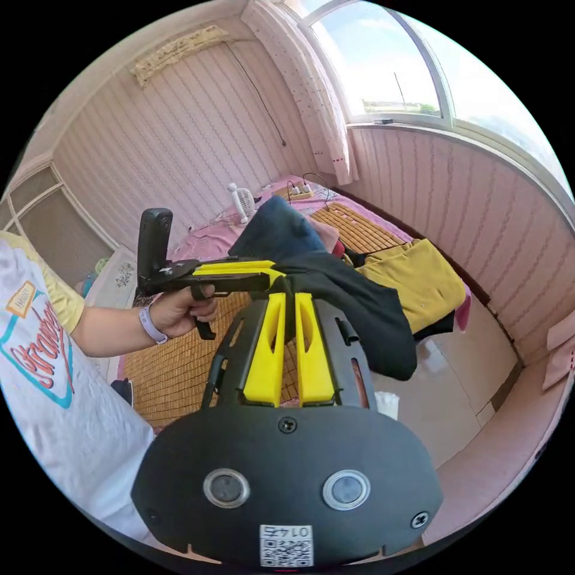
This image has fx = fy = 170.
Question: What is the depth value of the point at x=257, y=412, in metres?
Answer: 0.047 m

